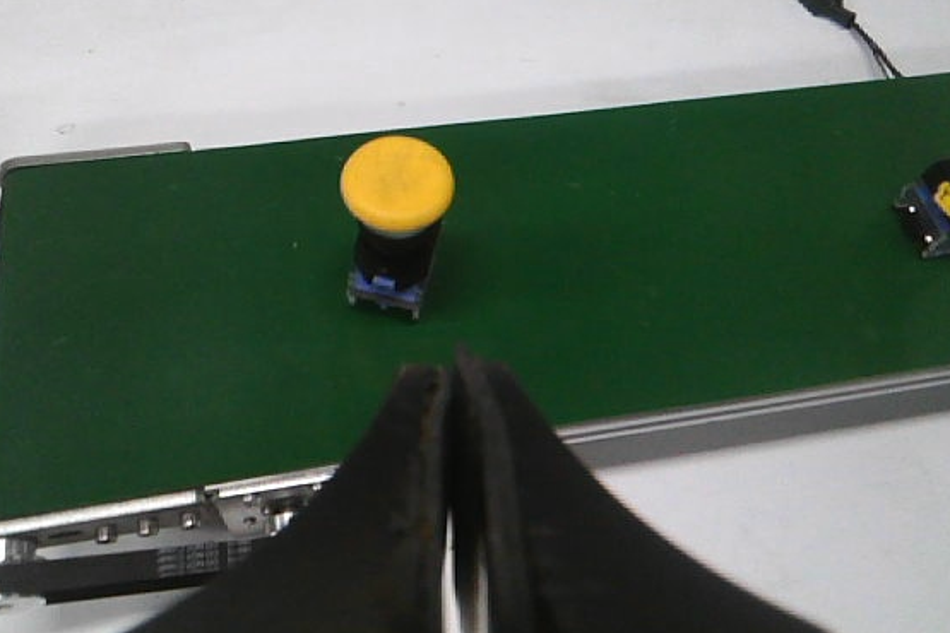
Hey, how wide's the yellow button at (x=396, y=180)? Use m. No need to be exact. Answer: It's about 0.04 m across.
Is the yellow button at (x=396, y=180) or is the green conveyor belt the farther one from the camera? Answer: It's the green conveyor belt.
